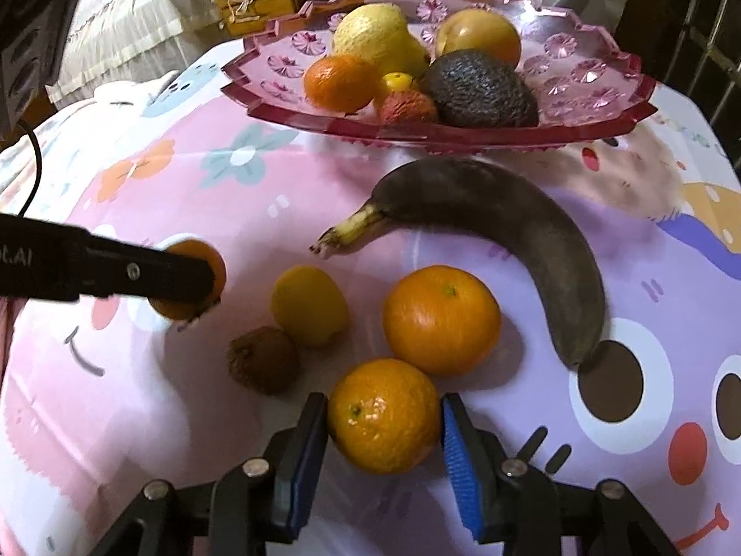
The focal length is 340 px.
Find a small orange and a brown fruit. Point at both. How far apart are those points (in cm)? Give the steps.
Small orange: pixel (383, 414), depth ≈ 10.3 cm
Brown fruit: pixel (265, 358), depth ≈ 13.3 cm
Offset across the image ≈ 5.0 cm
Depth offset = 13.3 - 10.3 = 3.0 cm
Total distance = √(offset across the image² + depth offset²) = √(5.0² + 3.0²) = 5.8 cm
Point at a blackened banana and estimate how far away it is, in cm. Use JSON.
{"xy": [522, 224], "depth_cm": 14.4}
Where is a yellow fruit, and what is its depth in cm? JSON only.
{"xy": [308, 305], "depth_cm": 13.8}
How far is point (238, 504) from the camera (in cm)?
6.4
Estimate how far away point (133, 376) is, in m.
0.162
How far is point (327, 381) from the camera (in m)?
0.151
